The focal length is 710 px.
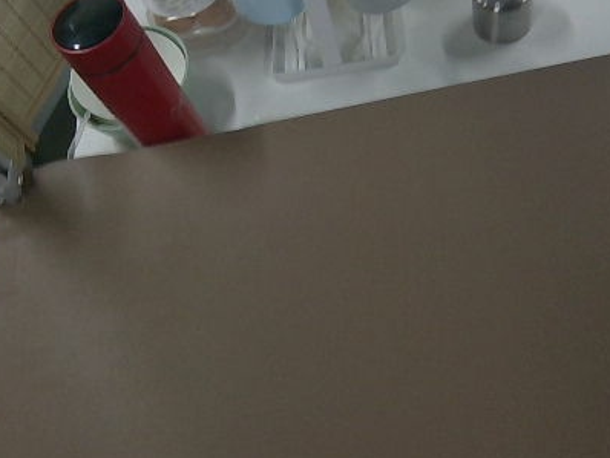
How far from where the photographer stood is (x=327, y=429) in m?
0.47

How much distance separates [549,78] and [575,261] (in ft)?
0.47

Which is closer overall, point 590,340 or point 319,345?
point 590,340

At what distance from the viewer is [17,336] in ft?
1.81

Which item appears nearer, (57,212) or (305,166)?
(305,166)

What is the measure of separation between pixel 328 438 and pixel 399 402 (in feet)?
0.17

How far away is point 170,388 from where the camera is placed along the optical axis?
0.51 meters

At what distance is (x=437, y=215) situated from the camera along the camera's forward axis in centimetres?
50.6

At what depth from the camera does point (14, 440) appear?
1.701 ft

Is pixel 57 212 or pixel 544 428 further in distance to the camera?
pixel 57 212

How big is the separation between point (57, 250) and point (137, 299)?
89mm

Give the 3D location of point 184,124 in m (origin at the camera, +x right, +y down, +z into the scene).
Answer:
(-0.101, -0.087, 0.592)

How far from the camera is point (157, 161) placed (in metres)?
0.58

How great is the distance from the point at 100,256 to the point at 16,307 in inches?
3.11

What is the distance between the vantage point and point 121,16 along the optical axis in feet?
1.63

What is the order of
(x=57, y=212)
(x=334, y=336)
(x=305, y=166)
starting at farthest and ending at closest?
(x=57, y=212) > (x=305, y=166) > (x=334, y=336)

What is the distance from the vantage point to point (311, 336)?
0.49m

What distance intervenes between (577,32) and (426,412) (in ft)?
1.18

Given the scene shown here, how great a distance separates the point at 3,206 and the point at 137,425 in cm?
23.6

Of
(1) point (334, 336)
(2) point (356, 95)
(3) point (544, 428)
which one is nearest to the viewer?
(3) point (544, 428)

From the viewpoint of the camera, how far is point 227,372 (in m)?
0.50

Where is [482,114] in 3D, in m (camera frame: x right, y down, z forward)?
(0.130, -0.085, 0.530)

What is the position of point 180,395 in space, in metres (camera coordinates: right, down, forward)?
(-0.088, 0.117, 0.501)
